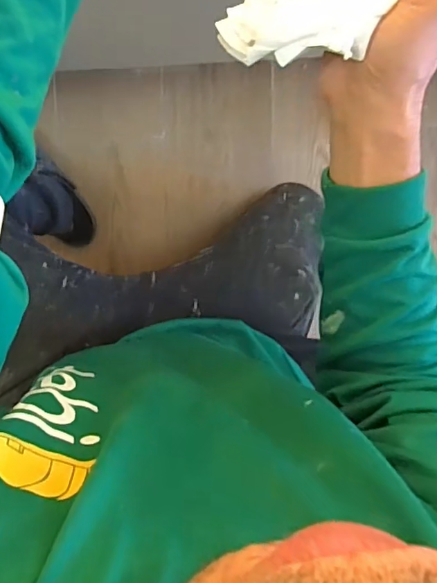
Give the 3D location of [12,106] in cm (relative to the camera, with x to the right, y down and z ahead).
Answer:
(-11.8, -10.6, 25.8)

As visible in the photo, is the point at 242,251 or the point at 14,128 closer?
the point at 14,128

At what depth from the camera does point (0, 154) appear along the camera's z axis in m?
0.266

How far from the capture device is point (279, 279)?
0.704m

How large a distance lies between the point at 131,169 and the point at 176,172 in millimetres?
83

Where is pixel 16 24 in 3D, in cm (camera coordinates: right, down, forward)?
(-10.8, -14.4, 24.0)

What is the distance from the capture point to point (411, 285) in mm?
381

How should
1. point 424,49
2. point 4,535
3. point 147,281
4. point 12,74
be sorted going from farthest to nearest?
point 147,281 → point 424,49 → point 12,74 → point 4,535

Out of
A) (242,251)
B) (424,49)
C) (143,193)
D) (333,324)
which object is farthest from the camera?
(143,193)

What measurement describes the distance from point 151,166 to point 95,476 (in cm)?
74.3

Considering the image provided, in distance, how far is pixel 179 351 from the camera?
20.24 inches

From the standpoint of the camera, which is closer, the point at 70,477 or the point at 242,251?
the point at 70,477

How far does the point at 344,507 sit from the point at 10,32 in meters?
0.300

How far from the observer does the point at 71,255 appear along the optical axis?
866 millimetres

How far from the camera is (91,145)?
0.879 m

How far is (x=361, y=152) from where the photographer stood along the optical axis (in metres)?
0.343

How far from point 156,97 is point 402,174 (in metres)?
0.648

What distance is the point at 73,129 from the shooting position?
86.6cm

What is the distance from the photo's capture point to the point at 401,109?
31.8cm

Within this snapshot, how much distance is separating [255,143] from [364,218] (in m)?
0.590

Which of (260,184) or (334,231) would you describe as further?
(260,184)

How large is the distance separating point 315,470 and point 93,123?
758 millimetres

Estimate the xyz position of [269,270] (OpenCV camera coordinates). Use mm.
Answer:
(62, -31, 709)
